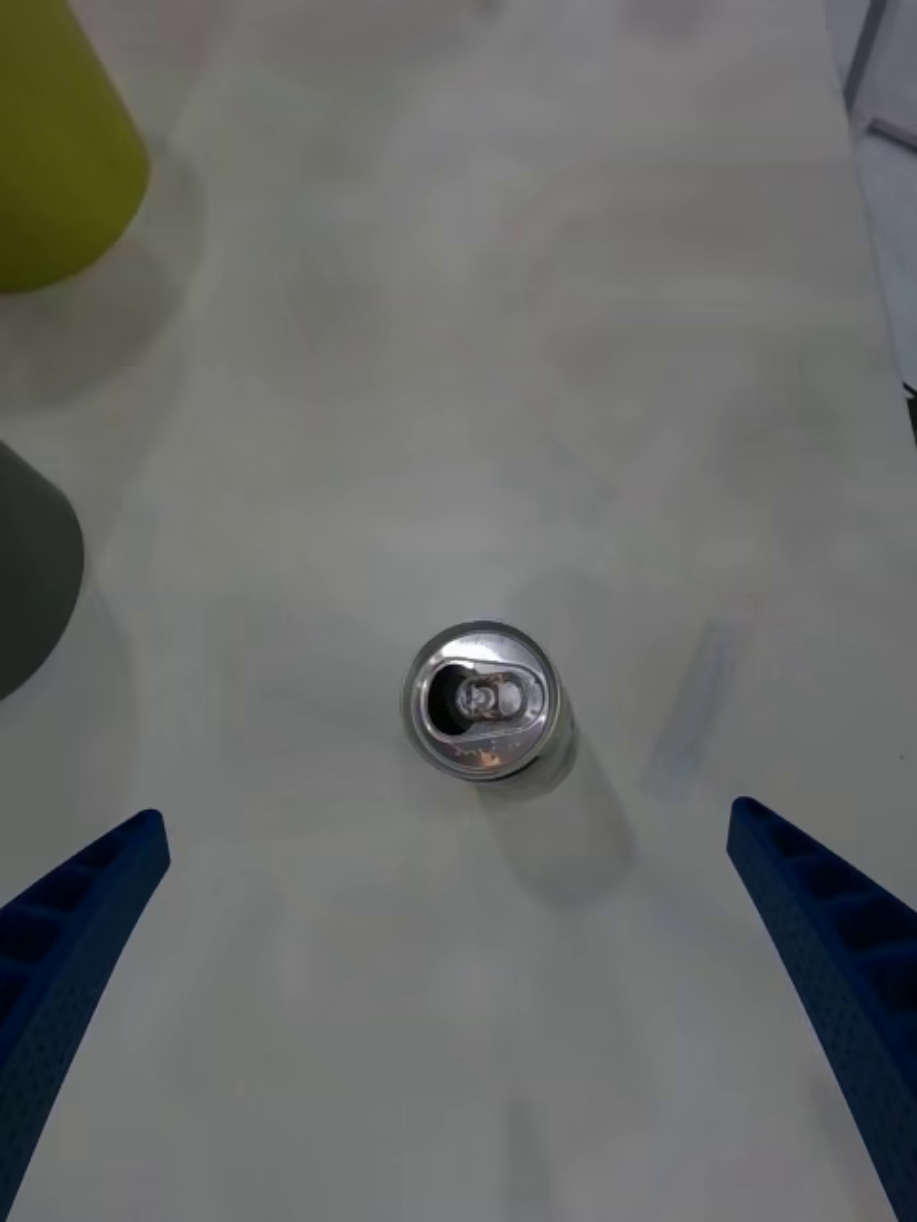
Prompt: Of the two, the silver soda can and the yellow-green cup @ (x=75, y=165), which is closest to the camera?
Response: Going with the silver soda can.

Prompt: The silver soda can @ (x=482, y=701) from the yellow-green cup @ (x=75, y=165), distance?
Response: The distance is about 425 mm.

